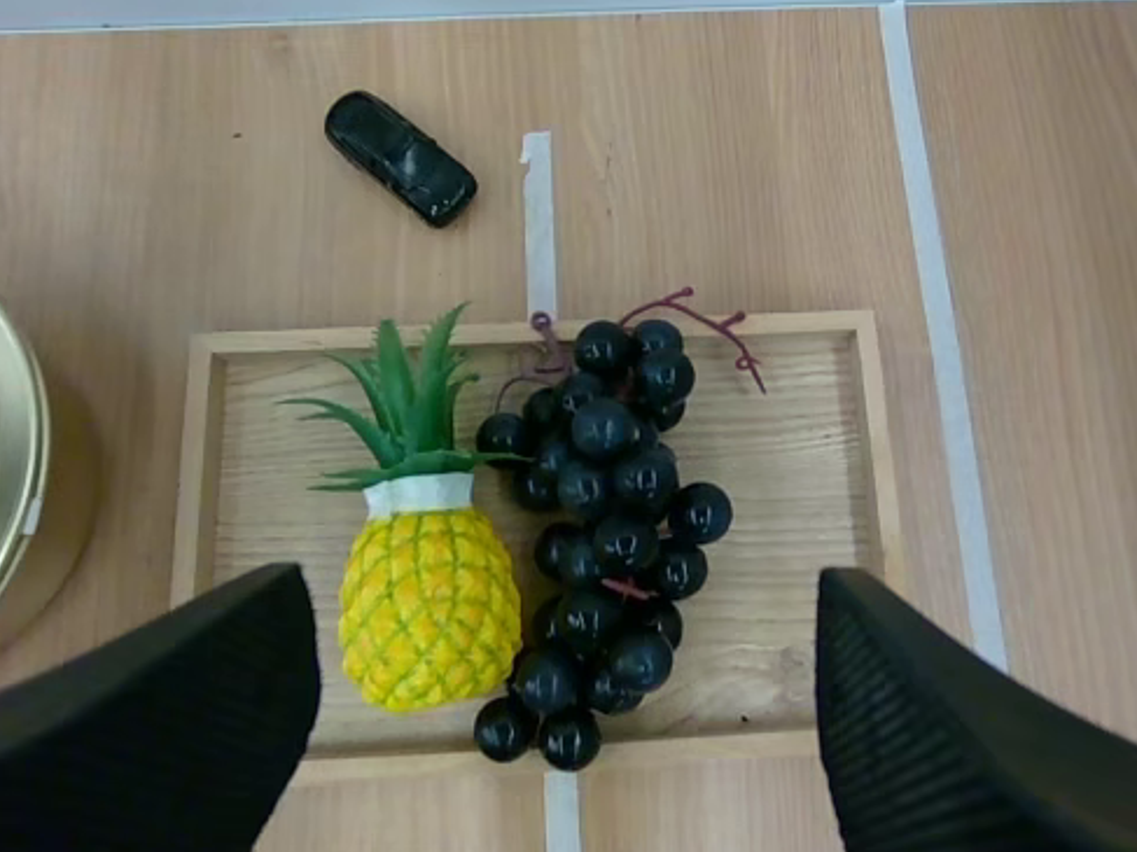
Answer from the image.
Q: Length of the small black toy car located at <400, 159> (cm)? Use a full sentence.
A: The estimated length of the small black toy car located at <400, 159> is 6.8cm.
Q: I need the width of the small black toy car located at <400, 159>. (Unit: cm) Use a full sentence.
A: The small black toy car located at <400, 159> is approximately 2.7cm in width.
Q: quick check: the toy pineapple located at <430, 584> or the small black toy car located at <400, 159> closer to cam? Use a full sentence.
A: Of the toy pineapple located at <430, 584> and the small black toy car located at <400, 159>, the lower depth value goes to the toy pineapple.
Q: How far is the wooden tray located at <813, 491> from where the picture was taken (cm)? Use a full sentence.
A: The wooden tray located at <813, 491> sits 35.0cm from the camera.
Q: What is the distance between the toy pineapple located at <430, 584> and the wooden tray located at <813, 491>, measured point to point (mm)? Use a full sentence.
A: The distance from the toy pineapple located at <430, 584> to the wooden tray located at <813, 491> is 148mm.
